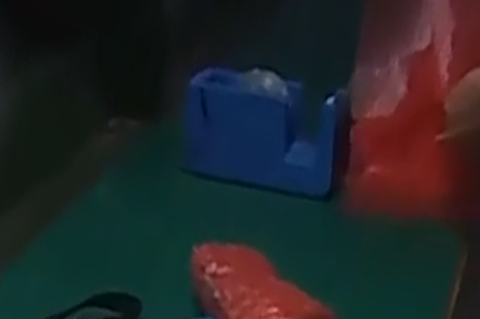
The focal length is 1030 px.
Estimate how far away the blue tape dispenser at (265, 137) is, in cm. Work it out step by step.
Edges: (184, 131), (349, 131)
Actual size: about 13.7 cm
Size in the image = 349 - 184 = 165 px
Distance = focal length * actual size / size in the image = 1030 * 13.7 / 165 = 85.5 cm
